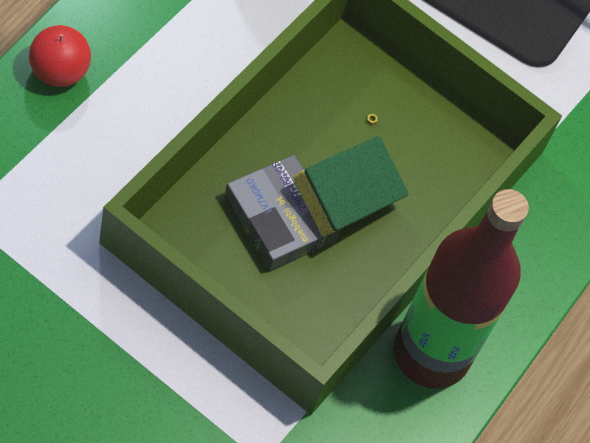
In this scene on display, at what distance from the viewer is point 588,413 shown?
265.0cm

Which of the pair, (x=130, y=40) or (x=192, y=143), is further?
(x=130, y=40)

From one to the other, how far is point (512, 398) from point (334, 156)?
3.144 ft

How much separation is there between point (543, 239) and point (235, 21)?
0.383 m

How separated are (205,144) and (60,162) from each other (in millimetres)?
141

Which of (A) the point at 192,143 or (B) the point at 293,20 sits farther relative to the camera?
(B) the point at 293,20

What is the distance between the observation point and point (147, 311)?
1753mm

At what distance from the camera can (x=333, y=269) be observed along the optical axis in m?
1.797

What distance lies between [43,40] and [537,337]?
21.83 inches

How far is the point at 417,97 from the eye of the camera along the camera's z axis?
1.899m

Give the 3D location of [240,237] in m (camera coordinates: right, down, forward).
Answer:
(-0.053, 0.015, 1.799)

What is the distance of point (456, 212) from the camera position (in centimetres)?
184.6

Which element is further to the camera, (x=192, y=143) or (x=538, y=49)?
(x=538, y=49)

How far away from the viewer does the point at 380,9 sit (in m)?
1.885

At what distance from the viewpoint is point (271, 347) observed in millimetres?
1681

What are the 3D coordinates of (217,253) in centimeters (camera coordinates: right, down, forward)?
(-7.4, 3.1, 178.7)

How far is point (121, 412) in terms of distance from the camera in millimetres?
1704

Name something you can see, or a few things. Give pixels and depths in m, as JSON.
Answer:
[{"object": "bottle", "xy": [462, 296], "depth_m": 1.592}]
